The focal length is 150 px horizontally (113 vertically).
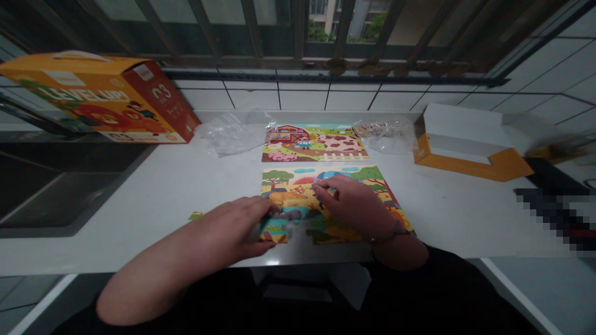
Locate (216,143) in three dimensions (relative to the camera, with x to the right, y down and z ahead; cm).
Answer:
(-25.8, -9.7, 44.6)

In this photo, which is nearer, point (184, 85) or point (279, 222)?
point (279, 222)

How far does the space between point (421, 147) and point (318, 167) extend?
29.7 centimetres

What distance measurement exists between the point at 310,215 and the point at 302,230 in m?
0.040

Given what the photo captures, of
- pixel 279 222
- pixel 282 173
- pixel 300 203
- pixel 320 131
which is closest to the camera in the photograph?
pixel 279 222

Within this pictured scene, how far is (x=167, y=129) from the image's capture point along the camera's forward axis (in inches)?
15.45

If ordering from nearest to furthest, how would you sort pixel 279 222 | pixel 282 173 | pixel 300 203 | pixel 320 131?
pixel 279 222, pixel 300 203, pixel 282 173, pixel 320 131

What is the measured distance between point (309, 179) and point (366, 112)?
0.383 metres

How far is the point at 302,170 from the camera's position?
0.393 m

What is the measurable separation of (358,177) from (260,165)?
0.261 m

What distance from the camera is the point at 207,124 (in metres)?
0.393

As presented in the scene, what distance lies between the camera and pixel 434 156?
0.377 m

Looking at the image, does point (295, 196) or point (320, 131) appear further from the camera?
point (320, 131)

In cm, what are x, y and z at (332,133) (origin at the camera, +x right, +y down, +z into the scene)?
(10.3, -15.8, 50.6)

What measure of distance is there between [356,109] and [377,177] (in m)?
0.320

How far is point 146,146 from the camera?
43.6 centimetres

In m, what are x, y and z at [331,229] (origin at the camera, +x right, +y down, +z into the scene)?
(0.056, 0.158, 0.289)

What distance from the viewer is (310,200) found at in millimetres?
331

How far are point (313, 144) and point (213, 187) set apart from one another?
0.312m

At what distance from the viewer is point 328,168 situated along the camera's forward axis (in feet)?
1.306

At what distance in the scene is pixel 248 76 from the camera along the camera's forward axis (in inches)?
15.52

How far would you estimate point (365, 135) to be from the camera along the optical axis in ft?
1.597
